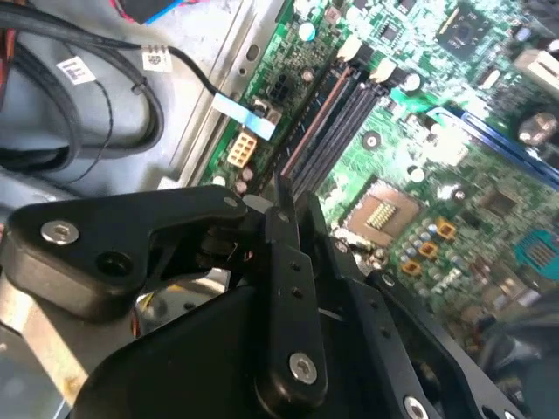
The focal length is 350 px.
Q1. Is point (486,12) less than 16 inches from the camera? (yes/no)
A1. Yes.

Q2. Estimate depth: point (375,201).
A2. Around 9.0 inches.

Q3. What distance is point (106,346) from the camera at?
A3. I'd say 2.5 inches.

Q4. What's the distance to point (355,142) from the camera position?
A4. Maybe 8.2 inches.

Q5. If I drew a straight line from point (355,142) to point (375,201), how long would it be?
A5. It's about 1.7 inches.

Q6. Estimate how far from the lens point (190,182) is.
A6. Depth: 9.0 inches.

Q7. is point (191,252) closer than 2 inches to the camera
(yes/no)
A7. No.

